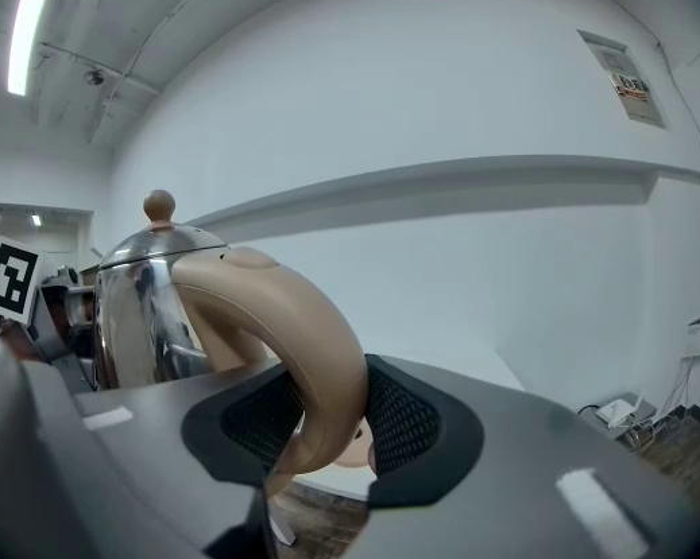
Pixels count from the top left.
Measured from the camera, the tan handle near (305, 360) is 8cm away.
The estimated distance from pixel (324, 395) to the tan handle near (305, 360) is 2cm.
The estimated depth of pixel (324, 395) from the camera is 9cm.
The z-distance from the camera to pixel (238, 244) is 98cm.
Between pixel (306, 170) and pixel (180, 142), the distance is 106cm.
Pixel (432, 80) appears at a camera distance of 50cm.
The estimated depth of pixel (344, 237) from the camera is 82cm.
